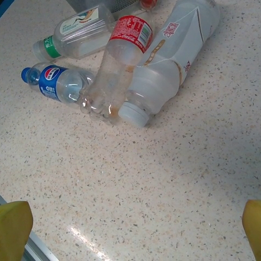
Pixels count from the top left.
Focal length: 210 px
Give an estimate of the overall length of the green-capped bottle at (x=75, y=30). 16.6 cm.
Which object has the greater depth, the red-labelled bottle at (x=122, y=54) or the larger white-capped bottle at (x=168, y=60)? The red-labelled bottle.
